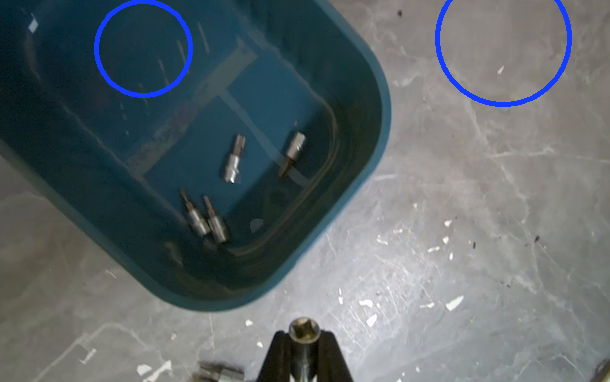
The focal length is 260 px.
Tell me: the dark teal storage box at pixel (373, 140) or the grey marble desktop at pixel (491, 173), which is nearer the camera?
dark teal storage box

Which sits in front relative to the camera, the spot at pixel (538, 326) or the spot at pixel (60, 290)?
spot at pixel (60, 290)

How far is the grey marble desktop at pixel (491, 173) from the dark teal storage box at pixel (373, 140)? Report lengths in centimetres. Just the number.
14.4

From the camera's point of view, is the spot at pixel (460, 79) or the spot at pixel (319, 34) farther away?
spot at pixel (460, 79)

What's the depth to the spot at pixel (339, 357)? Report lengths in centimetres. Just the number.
7.9

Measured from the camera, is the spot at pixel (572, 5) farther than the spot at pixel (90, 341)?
yes

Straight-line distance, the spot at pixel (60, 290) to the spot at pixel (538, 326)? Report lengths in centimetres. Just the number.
38.3

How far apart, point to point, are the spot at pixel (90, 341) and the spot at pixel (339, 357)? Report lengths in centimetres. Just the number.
20.6

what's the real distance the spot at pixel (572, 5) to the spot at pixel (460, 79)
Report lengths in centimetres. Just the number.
12.6

